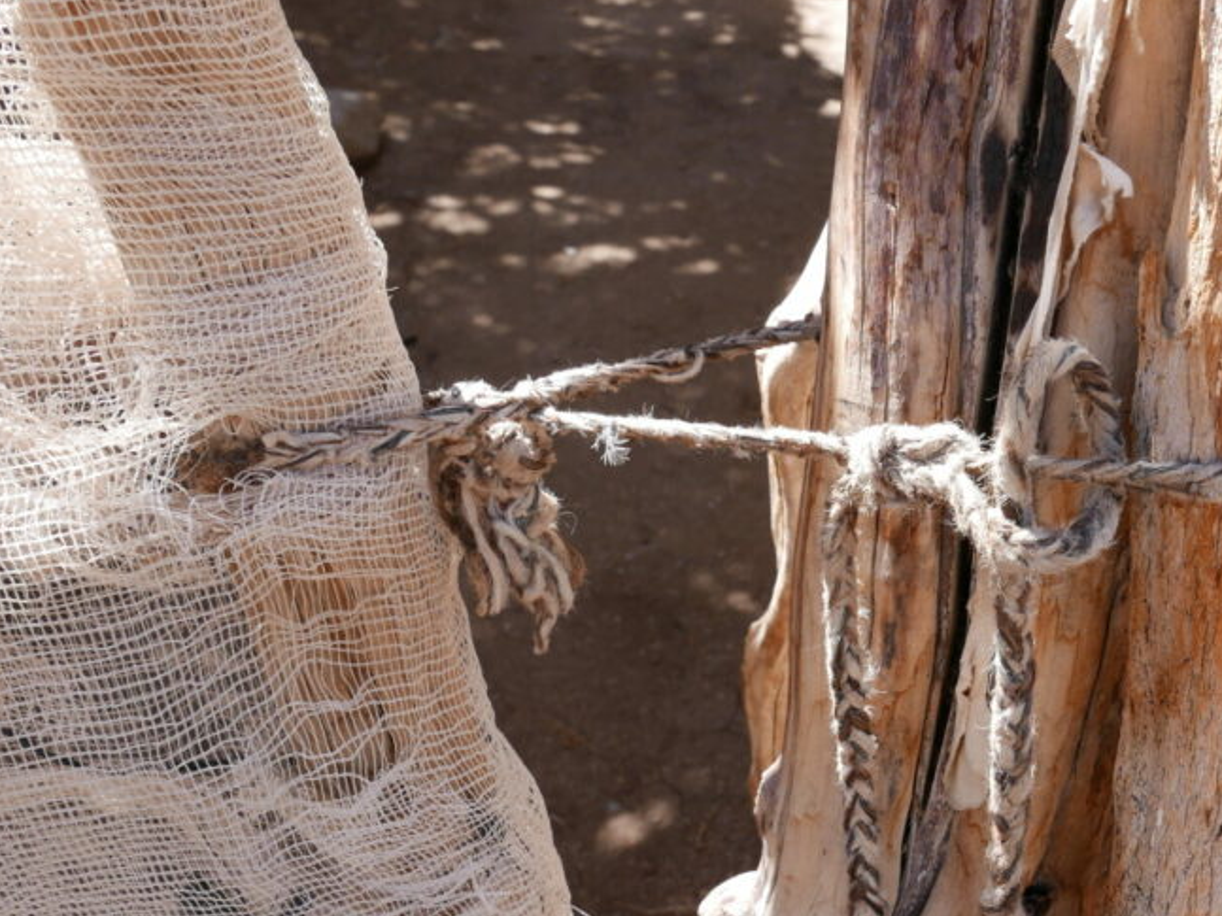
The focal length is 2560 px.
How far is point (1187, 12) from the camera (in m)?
0.970
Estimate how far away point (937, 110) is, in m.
1.015
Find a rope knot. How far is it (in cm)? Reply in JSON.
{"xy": [509, 516], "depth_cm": 106.0}
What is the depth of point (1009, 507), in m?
0.986
